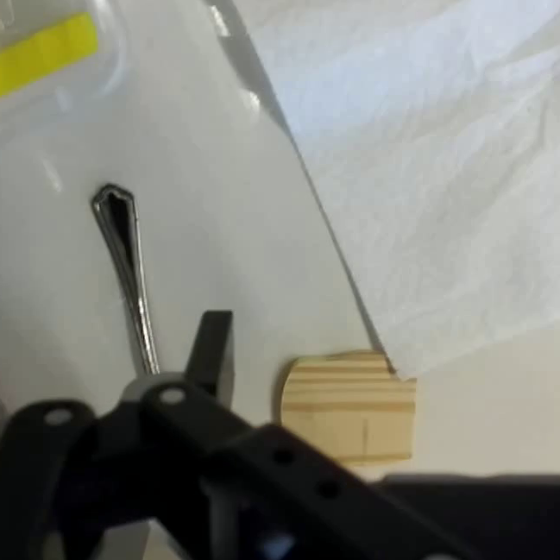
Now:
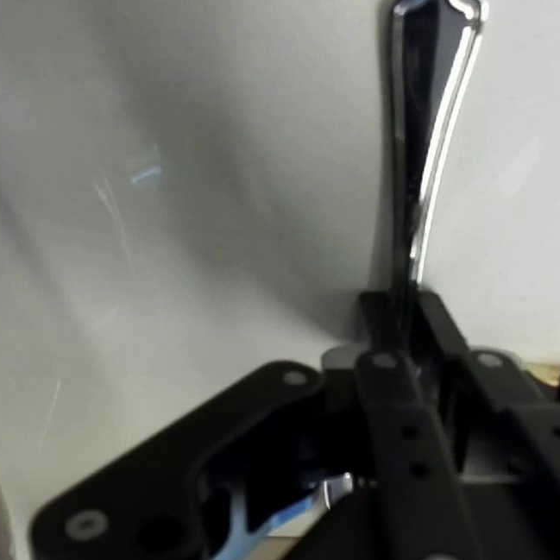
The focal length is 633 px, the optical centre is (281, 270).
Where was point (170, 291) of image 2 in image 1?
[118, 338]
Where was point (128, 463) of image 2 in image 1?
on the gripper
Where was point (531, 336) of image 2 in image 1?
[317, 336]
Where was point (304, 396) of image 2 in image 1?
on the gripper
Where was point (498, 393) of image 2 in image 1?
on the gripper
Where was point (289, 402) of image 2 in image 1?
on the gripper
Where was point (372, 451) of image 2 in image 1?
on the gripper
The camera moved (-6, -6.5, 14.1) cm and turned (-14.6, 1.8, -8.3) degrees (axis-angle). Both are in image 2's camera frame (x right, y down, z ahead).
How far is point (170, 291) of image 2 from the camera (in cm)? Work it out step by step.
In image 1: (118, 338)
Lens distortion: small
With the camera's turn undone = (118, 338) rotated by (14.6, -1.8, 8.3) degrees = (98, 150)
Shift in y = 150 − 291 = -141 px
Pixels from centre = 150 − 270 = -120 px
Depth = (focal length × move down − pixels from centre × move ahead) / shift = (633 × (-6.5) − (-120) × 14.1) / (-141) = (-4114.5 − (-1692)) / (-141) = -2422.5 / (-141) = 17.2 cm
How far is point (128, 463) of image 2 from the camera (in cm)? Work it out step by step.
In image 1: it moves with the camera, so can't triangulate
Estimated depth ≈ 9.6 cm
